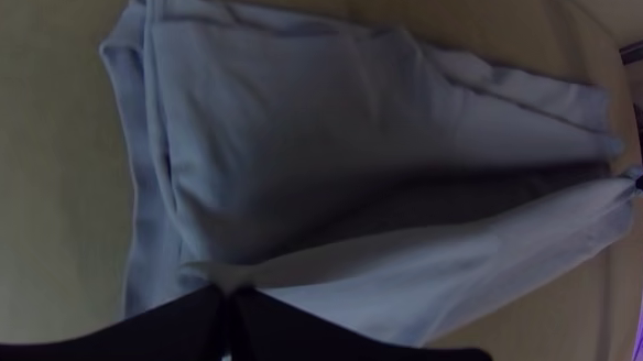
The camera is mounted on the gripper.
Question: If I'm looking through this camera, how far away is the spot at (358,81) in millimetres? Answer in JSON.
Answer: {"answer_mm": 232}

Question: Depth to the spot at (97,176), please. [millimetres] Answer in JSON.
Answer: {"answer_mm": 171}

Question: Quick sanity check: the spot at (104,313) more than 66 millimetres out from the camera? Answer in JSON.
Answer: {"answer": true}

